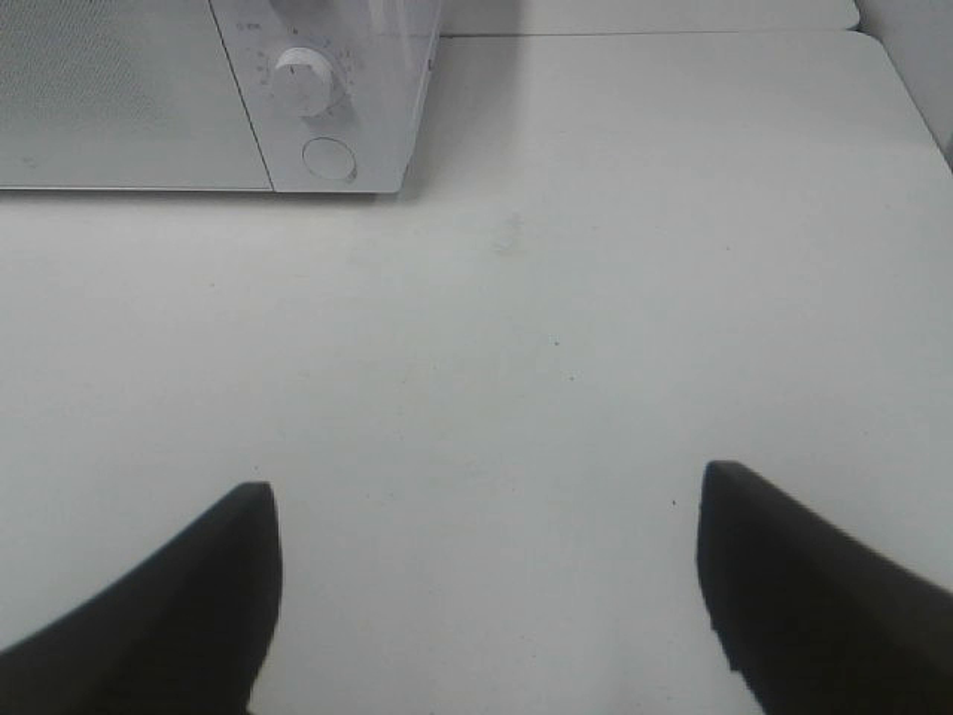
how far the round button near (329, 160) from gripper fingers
about 429 mm
